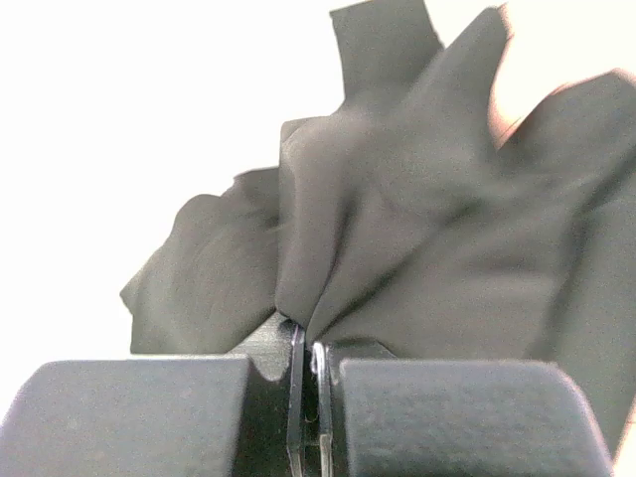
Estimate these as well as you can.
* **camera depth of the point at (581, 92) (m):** 0.306
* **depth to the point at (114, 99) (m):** 0.356
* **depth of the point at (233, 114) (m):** 0.359
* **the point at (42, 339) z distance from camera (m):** 0.336
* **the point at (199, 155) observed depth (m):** 0.355
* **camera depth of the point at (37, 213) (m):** 0.345
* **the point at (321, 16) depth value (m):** 0.369
